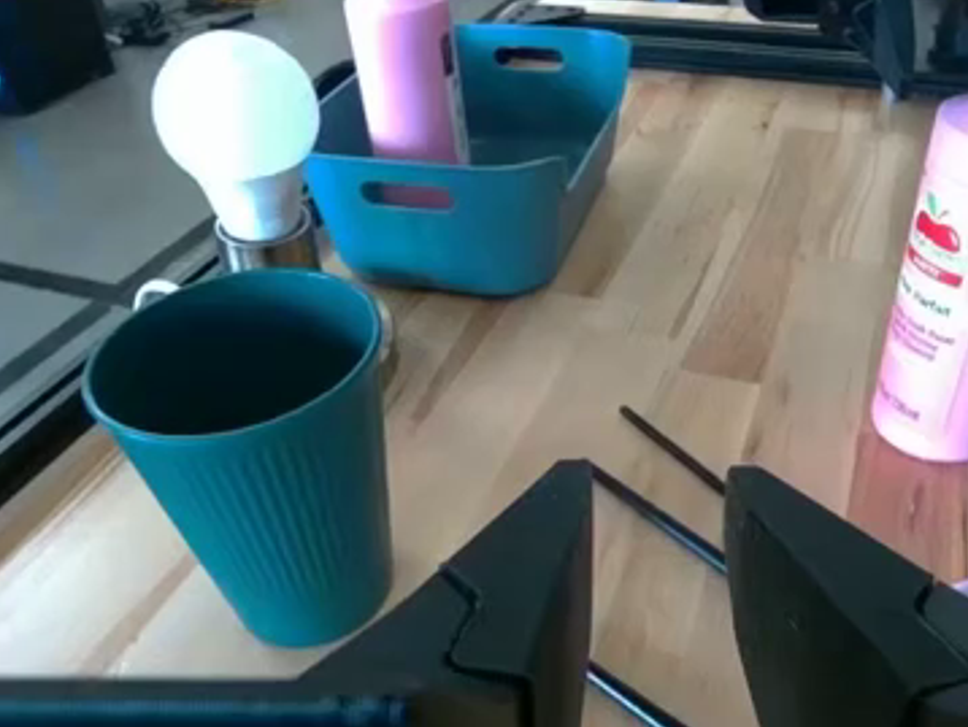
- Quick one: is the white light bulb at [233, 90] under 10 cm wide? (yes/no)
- Yes.
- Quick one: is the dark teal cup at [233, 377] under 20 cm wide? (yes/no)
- Yes.
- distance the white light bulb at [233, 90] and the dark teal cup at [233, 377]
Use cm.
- 10.4 cm.
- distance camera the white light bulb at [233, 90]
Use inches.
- 12.1 in.
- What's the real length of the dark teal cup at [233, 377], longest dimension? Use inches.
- 4.3 in.
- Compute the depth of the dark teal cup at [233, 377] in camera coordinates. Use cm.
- 28.7 cm.
